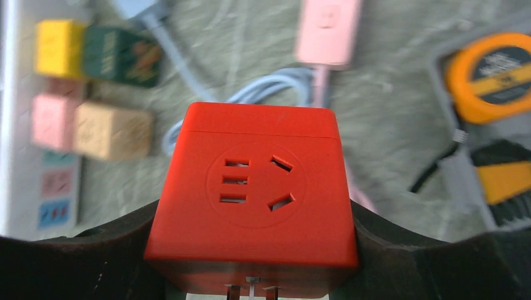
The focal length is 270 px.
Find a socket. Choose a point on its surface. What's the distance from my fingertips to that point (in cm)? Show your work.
Where the fingertips would meet: pixel (259, 182), depth ≈ 14.9 cm
Socket: pixel (253, 221), depth ≈ 8.1 cm
Ahead = object depth − fingertip depth = 8.1 − 14.9 = -6.8 cm
Right of the fingertips ≈ 0.1 cm
Down from the fingertips ≈ 0.3 cm
Total distance = √(ahead² + right² + down²) = √((-6.8)² + 0.1² + 0.3²) = 6.8 cm
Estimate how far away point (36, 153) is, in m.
0.33
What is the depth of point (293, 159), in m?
0.10
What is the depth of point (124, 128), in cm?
29.3
